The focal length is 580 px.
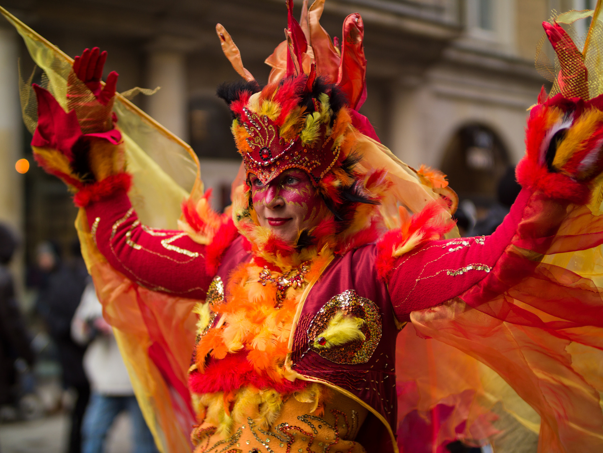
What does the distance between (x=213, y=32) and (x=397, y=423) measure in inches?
254

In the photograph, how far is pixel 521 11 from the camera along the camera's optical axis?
1107 centimetres

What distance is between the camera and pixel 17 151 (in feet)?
21.7

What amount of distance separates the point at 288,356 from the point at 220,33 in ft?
4.14

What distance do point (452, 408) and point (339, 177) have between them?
0.98 metres

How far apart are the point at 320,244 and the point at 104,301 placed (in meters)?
1.02

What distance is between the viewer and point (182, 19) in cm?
710

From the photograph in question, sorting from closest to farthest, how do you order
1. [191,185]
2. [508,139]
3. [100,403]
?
[191,185] < [100,403] < [508,139]

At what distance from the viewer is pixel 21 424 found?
21.0 ft

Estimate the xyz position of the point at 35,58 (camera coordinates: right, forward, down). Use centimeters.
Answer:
(-106, 235, -67)

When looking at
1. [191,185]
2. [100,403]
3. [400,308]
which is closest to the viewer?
[400,308]

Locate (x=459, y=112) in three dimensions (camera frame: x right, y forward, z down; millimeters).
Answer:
(2868, 10511, -2070)

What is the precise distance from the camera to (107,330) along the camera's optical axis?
403 cm

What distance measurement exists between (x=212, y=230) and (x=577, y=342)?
1292 millimetres

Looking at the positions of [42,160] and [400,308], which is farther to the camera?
[42,160]

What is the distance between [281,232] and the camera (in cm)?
188

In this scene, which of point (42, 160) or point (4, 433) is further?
point (4, 433)

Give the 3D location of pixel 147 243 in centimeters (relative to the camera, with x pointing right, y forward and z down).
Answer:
(-58, 222, 6)

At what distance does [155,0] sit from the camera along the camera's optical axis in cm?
681

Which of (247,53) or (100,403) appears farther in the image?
(247,53)

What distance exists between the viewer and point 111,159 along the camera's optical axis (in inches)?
89.3

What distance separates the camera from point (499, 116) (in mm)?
11144

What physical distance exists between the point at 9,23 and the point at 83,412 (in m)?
4.43
